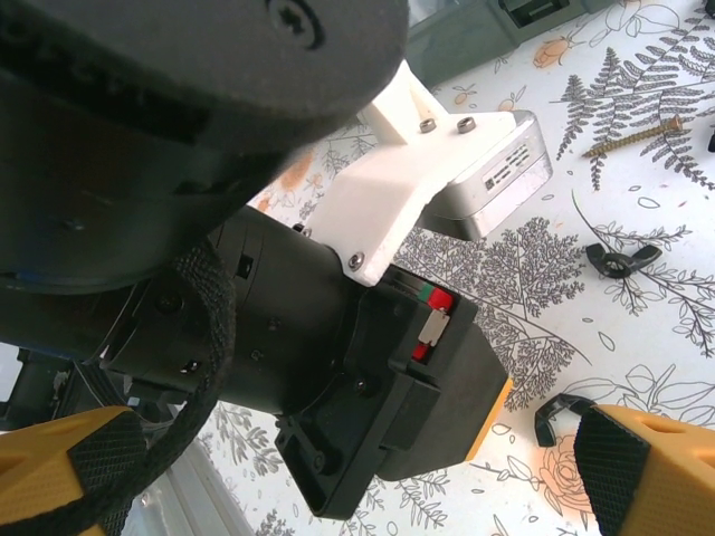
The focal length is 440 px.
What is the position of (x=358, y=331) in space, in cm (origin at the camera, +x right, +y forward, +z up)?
(0.0, 12.7, -1.8)

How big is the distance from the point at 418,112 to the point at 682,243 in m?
0.111

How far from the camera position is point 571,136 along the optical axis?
0.705ft

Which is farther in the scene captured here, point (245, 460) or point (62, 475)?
point (245, 460)

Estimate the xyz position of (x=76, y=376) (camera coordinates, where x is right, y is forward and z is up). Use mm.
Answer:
(-289, 447, -113)

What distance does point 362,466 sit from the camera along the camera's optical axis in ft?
0.359

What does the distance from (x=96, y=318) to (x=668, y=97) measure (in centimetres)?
22.7

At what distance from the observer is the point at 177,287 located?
10.0 centimetres

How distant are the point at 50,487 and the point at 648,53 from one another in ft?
0.856

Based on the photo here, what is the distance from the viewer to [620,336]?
169 millimetres

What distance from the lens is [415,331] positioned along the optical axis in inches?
4.46

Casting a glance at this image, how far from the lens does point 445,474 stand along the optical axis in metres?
0.201

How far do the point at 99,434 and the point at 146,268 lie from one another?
35 mm

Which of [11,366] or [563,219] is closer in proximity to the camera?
[563,219]

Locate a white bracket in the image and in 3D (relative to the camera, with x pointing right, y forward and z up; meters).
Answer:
[391,190], at (0.010, 0.133, 0.023)

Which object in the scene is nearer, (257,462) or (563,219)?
(563,219)

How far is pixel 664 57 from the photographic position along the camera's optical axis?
0.639 ft

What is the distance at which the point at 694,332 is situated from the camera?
0.501ft
